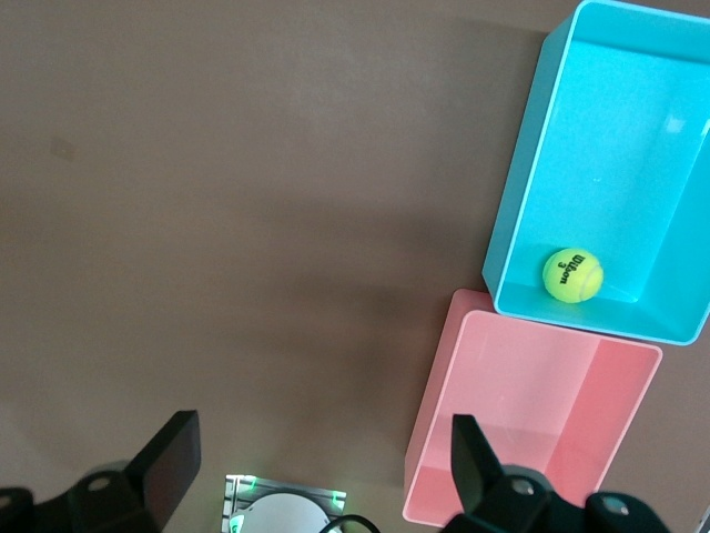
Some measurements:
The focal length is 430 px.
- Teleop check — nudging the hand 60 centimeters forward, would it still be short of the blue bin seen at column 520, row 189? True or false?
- false
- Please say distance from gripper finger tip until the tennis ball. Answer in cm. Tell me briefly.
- My estimate: 44.8 centimeters.
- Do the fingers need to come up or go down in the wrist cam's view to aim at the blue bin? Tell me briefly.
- Up, toward the blue bin.
